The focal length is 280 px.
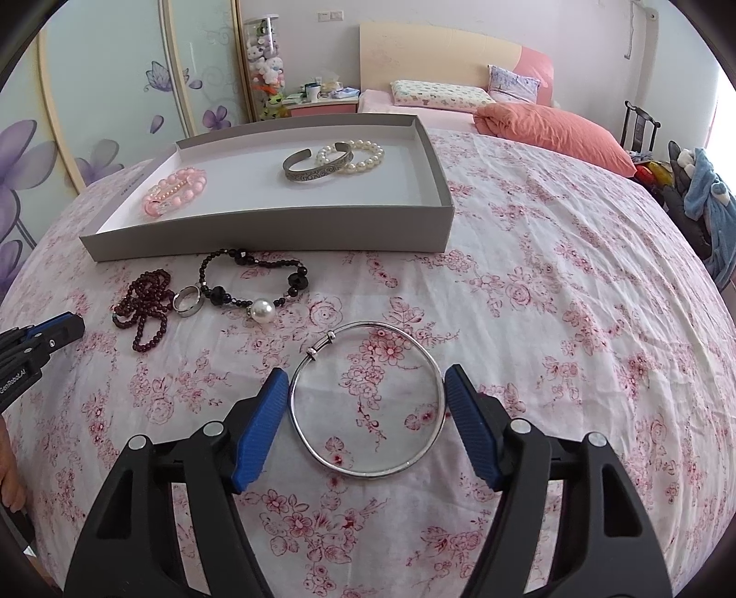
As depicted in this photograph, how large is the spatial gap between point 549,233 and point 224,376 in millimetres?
244

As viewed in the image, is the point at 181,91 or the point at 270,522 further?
the point at 181,91

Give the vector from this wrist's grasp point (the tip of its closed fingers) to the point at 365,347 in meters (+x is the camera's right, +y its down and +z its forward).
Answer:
(-0.002, -0.014, 0.005)

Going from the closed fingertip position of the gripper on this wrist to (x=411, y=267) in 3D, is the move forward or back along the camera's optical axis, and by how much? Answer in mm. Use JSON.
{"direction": "forward", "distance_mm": 37}

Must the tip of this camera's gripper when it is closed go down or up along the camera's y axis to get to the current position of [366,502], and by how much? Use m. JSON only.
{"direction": "down", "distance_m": 0.043}

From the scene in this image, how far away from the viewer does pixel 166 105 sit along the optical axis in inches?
34.89

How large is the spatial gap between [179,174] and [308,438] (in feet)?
1.012

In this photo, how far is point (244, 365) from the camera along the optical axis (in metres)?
0.128

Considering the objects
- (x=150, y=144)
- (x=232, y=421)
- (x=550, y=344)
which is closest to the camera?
(x=232, y=421)

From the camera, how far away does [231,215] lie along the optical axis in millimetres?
149

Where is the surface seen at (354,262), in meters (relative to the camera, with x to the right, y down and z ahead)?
(-0.008, -0.021, 0.169)

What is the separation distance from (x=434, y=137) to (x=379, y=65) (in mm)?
1828

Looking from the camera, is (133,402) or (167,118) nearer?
(133,402)

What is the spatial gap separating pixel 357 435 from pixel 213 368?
0.257 feet

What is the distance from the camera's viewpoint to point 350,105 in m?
1.511

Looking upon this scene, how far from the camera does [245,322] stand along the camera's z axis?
14.4 centimetres

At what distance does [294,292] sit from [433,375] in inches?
3.28

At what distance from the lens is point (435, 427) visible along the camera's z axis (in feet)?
0.358

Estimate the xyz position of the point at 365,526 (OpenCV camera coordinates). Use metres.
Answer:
(-0.001, 0.088, 0.084)

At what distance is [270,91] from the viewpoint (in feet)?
5.003

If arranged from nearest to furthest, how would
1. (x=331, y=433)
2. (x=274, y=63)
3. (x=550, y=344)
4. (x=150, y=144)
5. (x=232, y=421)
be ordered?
(x=232, y=421), (x=331, y=433), (x=550, y=344), (x=150, y=144), (x=274, y=63)

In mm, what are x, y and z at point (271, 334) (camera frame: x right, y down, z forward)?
(-49, 18, 139)

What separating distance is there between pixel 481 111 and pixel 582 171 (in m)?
1.135

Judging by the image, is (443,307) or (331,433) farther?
(443,307)

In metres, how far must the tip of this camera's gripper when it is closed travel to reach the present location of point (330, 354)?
0.021

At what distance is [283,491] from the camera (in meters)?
0.092

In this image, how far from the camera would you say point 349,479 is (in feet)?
0.315
